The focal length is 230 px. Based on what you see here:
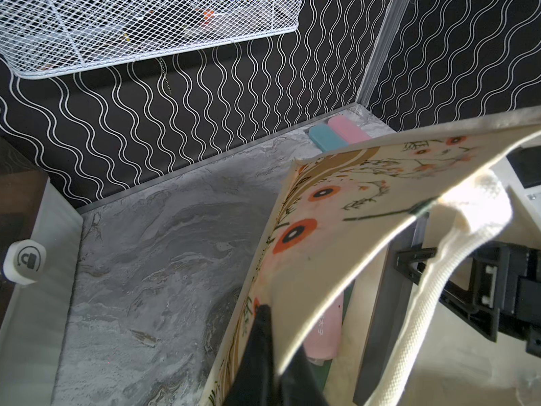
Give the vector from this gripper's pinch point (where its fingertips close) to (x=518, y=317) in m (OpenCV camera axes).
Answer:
(0.187, 0.036, 0.074)

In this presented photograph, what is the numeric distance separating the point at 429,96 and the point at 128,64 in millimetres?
763

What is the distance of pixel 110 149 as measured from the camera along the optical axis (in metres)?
0.49

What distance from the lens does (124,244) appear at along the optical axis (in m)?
0.47

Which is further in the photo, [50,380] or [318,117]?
[318,117]

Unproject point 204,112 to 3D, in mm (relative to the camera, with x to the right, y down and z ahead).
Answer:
(-157, -204, 541)

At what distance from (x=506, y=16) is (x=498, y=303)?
612mm

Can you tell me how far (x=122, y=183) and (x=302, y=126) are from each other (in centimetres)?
53.0

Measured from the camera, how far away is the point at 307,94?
681 mm

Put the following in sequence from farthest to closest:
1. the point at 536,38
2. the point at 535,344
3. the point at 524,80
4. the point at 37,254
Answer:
the point at 524,80, the point at 536,38, the point at 37,254, the point at 535,344

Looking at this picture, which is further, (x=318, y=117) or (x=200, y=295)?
(x=318, y=117)

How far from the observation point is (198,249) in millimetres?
476

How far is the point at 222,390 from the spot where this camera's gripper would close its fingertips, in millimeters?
36

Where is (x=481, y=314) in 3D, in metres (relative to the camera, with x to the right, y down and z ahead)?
(0.180, 0.089, 0.192)

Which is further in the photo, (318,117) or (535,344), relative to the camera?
(318,117)

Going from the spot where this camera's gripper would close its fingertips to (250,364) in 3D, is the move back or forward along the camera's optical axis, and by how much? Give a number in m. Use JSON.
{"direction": "back", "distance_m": 0.030}

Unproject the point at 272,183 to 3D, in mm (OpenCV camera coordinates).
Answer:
(5, -49, 578)

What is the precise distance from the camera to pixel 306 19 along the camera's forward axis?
51.8 cm

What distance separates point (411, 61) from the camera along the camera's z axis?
645 mm

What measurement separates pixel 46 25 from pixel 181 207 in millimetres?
346

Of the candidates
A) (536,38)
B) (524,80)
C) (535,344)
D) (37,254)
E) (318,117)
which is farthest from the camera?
(318,117)

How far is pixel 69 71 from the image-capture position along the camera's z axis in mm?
264

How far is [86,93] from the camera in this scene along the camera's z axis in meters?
0.40

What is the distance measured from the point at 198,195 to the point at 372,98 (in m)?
0.70

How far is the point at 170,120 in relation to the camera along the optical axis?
0.51m

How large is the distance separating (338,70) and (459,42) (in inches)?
11.76

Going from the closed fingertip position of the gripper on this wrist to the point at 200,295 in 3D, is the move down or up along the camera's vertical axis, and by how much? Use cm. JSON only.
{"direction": "down", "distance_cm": 11.2}
